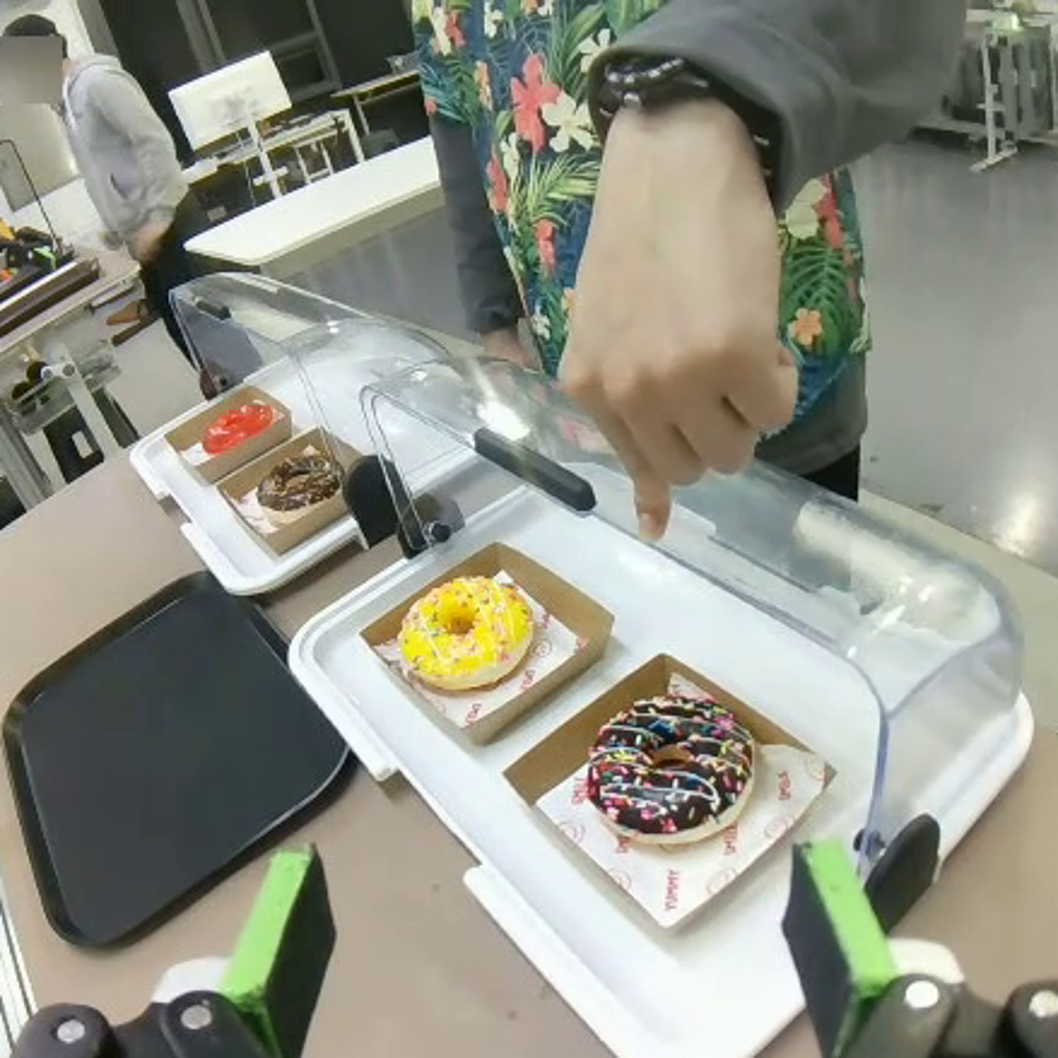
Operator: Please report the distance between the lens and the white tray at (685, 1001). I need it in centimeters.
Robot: 40 cm.
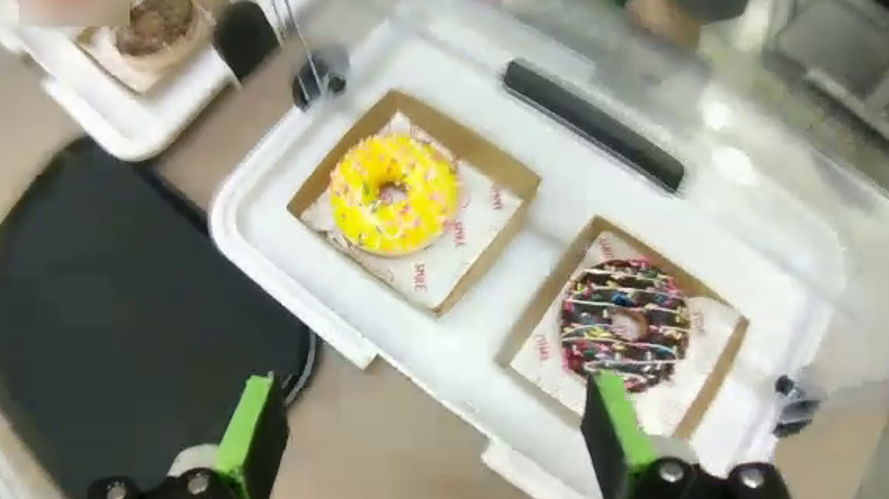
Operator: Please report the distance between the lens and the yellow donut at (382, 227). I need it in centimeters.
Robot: 40 cm.
